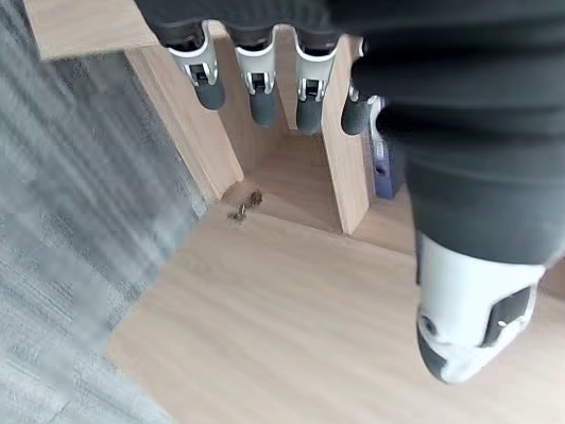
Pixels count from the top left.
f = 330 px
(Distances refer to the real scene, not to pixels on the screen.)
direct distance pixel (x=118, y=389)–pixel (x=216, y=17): 37.3 inches.
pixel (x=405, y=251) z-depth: 22.8 inches.
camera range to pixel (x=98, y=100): 24.6 inches.
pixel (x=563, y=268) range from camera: 18.8 inches.
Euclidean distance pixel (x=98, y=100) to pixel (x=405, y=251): 24.5 inches.
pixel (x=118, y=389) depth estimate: 31.8 inches.
